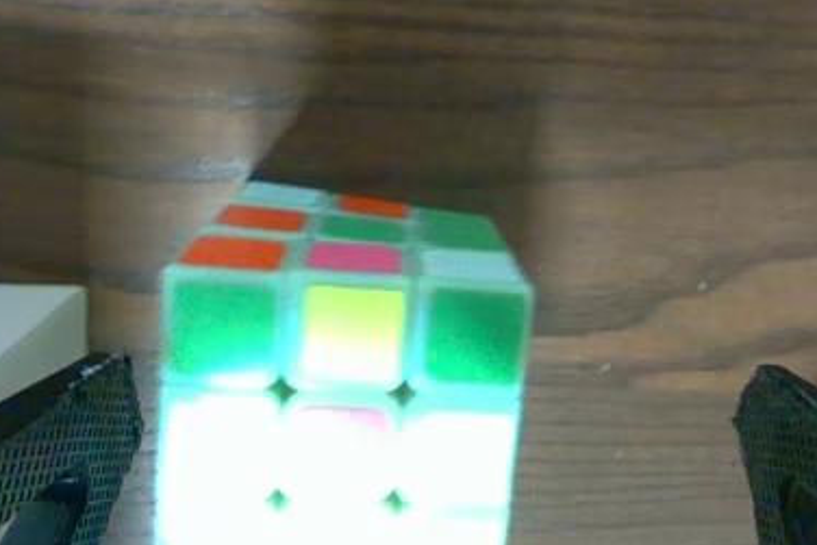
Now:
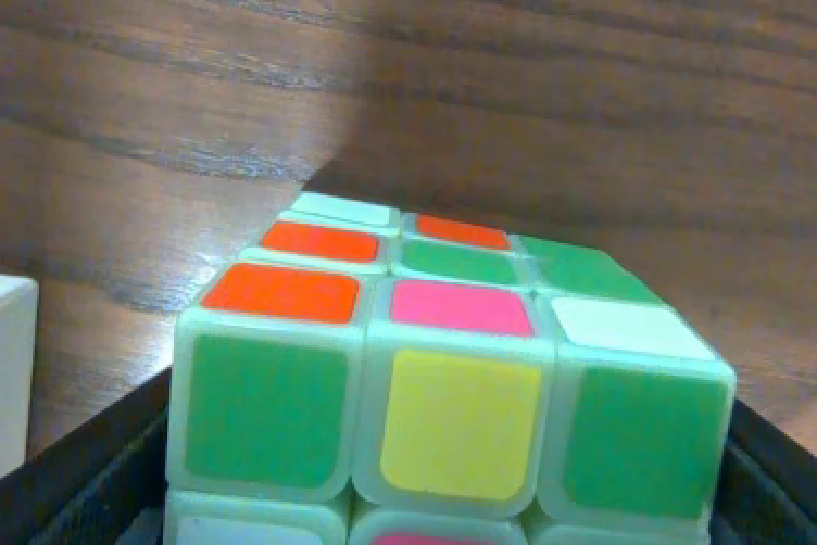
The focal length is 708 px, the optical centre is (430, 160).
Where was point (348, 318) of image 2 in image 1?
[277, 267]
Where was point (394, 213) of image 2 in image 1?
[319, 196]
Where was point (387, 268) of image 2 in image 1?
[308, 235]
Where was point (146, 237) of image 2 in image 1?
[130, 235]
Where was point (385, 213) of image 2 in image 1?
[312, 196]
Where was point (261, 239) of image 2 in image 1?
[217, 219]
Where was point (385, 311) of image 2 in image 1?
[303, 262]
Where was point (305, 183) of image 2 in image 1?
[247, 179]
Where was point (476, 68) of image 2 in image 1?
[369, 77]
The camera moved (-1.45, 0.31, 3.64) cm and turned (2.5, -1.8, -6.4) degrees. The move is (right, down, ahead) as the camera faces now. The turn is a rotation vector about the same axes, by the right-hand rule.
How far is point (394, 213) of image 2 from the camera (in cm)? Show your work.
Same point in image 1: (319, 196)
Lens distortion: small
With the camera's turn undone = (319, 196) rotated by (-2.5, 1.8, 6.4) degrees = (336, 215)
Disparity in x = 336 − 394 = -58 px
Pixels from centre = 336 − 430 = -94 px
Depth = (focal length × move right − pixels from centre × move ahead) / disparity = (708 × (-1.45) − (-94) × 3.64) / (-58) = (-1026.6 − (-342.16)) / (-58) = -684.44 / (-58) = 11.8 cm
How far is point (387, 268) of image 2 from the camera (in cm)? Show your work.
Same point in image 1: (308, 235)
Lens distortion: small
With the camera's turn undone = (308, 235) rotated by (-2.5, 1.8, 6.4) degrees = (321, 253)
Disparity in x = 321 − 387 = -66 px
Pixels from centre = 321 − 430 = -109 px
Depth = (focal length × move right − pixels from centre × move ahead) / disparity = (708 × (-1.45) − (-109) × 3.64) / (-66) = (-1026.6 − (-396.76)) / (-66) = -629.84 / (-66) = 9.5 cm
